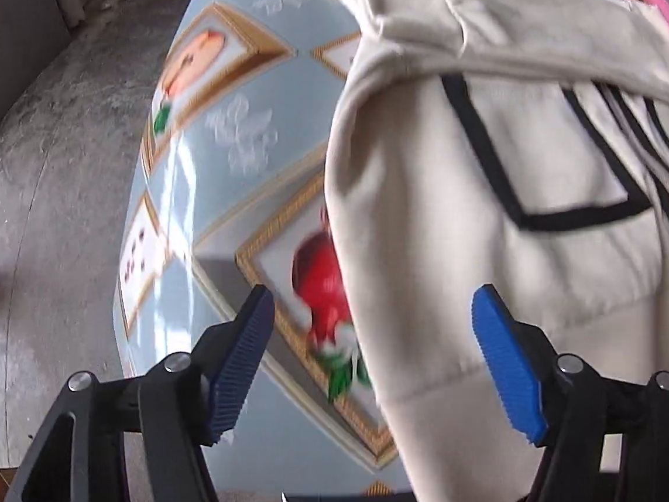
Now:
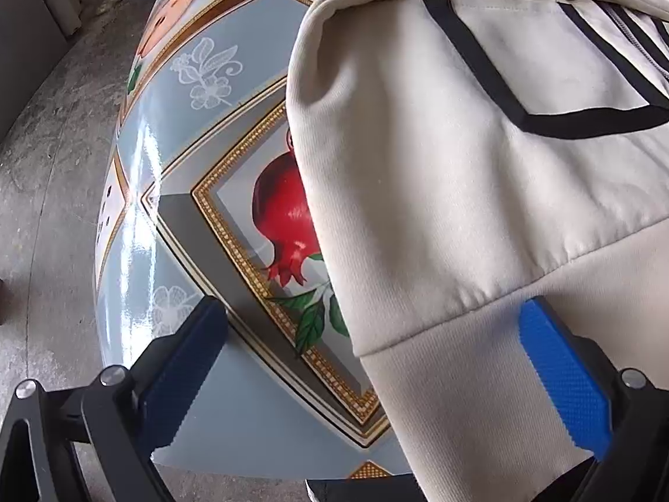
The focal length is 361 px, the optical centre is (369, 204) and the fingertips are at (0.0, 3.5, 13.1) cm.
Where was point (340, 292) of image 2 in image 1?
[366, 355]
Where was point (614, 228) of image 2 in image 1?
[582, 314]
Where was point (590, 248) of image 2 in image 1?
[561, 327]
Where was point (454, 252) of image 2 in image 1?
[456, 329]
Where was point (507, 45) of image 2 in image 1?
[511, 137]
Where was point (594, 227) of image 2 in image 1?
[567, 312]
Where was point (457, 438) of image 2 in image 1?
[449, 466]
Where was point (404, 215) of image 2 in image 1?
[419, 297]
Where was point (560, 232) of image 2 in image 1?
[539, 315]
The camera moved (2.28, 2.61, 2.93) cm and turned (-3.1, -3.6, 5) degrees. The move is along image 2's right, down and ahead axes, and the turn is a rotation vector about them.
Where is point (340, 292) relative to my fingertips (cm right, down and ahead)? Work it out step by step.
Match in image 1: (366, 355)
Lens distortion: small
Corrected for the turn = (366, 355) rotated by (3.1, 3.6, -5) degrees = (401, 332)
Disparity in x = 401 − 340 = 61 px
Pixels from centre = 401 − 369 = 32 px
Depth = (focal length × move right − pixels from centre × move ahead) / disparity = (361 × 2.28 − 32 × 2.93) / 61 = (823.08 − 93.76) / 61 = 729.32 / 61 = 12.0 cm
Right of the camera = (x − centre x) × depth / focal length = (340 − 369) × 12.0 / 361 = -1.0 cm
Down from the camera = (y − centre y) × depth / focal length = (292 − 204) × 12.0 / 361 = 2.9 cm
From the fingertips = (right, down, depth) − fingertips = (-1.0, 2.9, 12.0) − (0.0, 3.5, 13.1) = (-1.0, -0.6, -1.1) cm
Between the fingers? yes
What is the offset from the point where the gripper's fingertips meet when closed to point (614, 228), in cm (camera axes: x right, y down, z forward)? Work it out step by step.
Match in image 1: (582, 314)
Lens distortion: too large to triangulate
Depth ≈ 11.3 cm
Right of the camera ≈ 9.2 cm
Down from the camera ≈ 0.9 cm
From the fingertips = (right, down, depth) − fingertips = (9.2, 0.9, 11.3) − (0.0, 3.5, 13.1) = (9.2, -2.6, -1.8) cm
Between the fingers? no
